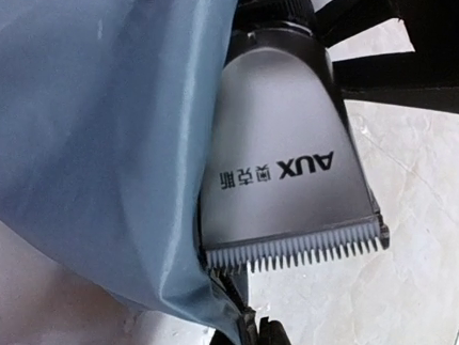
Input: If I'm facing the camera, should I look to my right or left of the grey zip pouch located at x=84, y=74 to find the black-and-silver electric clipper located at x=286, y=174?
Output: left
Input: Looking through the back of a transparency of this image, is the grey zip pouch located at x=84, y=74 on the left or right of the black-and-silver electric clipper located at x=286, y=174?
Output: right
